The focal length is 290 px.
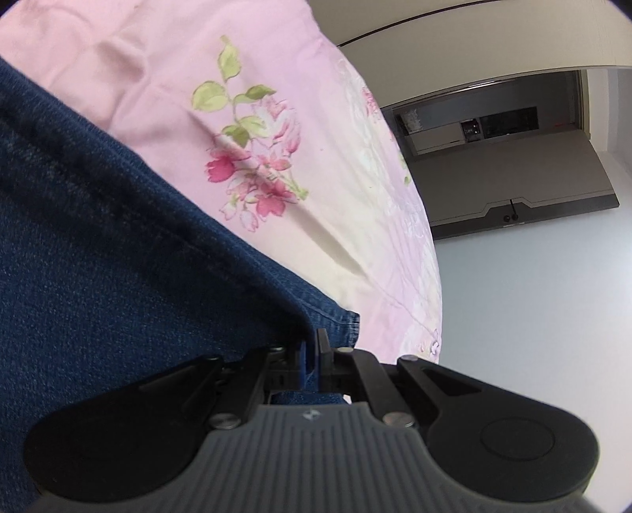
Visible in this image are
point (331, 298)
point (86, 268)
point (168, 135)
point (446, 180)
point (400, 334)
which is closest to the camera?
point (86, 268)

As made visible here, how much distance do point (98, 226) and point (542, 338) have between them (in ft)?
6.354

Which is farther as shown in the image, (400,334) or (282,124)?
(400,334)

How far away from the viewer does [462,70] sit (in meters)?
1.098

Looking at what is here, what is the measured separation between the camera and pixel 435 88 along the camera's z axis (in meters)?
1.239

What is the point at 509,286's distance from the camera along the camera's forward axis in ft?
5.261

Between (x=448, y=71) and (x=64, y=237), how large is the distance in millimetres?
1618

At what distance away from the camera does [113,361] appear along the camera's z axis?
0.303ft

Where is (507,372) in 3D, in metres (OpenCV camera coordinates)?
(1.126, 0.617, 1.353)

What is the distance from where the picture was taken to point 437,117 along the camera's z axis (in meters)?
3.551

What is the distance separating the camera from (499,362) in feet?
4.646

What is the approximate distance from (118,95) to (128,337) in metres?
0.119

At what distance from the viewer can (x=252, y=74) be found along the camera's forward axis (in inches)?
7.37

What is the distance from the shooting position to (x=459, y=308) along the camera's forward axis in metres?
1.746

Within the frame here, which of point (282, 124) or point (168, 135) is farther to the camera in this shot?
point (282, 124)

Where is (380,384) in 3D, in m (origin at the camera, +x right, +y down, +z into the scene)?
(0.018, 0.032, 0.074)

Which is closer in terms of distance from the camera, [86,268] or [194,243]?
[86,268]

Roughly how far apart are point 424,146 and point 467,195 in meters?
2.342

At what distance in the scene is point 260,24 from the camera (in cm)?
19.2

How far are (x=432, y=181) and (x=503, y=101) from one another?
2.472m

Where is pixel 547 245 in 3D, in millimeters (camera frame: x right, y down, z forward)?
(1599, -138, 1544)

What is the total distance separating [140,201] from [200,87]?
3.93 inches

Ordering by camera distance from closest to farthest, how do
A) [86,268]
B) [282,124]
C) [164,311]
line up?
[86,268]
[164,311]
[282,124]
